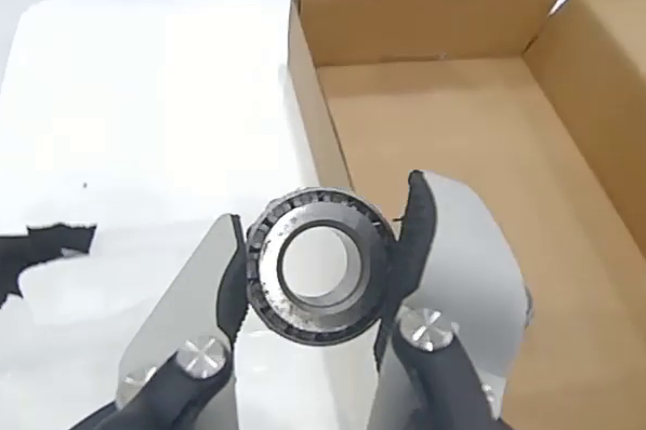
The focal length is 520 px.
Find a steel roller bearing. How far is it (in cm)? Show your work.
Pixel: (343, 311)
Edge pixels: (303, 344), (329, 188)
Size in pixels = √((329 − 303)² + (344 − 188)²) = 158 px
Physical size ≈ 3.8 cm
Distance = focal length × physical size / size in pixels = 520 × 3.8 / 158 = 12.5 cm
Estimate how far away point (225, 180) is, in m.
0.34
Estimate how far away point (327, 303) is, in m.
0.13
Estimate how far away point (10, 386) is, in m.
0.26
